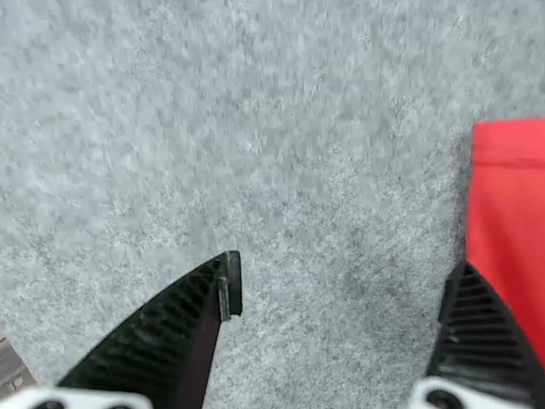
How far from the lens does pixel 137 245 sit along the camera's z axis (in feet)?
0.731

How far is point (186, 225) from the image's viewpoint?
8.72 inches

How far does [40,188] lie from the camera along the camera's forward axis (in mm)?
220

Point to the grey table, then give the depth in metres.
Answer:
(250, 114), 0.216 metres

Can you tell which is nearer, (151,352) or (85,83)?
(151,352)

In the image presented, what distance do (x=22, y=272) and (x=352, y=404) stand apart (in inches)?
7.34

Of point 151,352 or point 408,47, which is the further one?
point 408,47

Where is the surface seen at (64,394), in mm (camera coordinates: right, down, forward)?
(-36, 32, 74)

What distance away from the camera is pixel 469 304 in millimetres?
104

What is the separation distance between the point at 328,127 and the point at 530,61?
10.3cm

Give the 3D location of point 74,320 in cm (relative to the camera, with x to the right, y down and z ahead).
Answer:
(-10.5, 6.1, 22.8)

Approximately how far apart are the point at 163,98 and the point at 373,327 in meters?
0.159

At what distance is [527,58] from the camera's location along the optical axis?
21.4 cm

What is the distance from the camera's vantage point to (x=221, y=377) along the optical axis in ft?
0.750

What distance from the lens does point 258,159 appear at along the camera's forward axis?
8.58 inches

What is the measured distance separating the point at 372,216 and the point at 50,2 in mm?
194

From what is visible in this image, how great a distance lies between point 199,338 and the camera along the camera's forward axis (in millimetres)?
101

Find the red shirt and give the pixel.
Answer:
(524,208)
